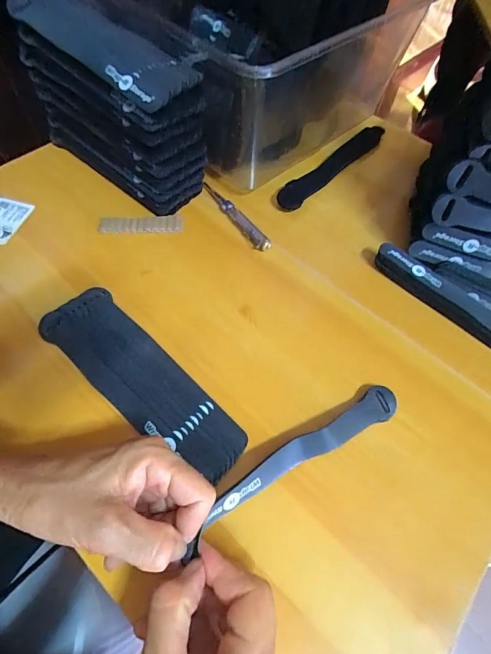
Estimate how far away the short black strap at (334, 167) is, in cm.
44.1
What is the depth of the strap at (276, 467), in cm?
26.1
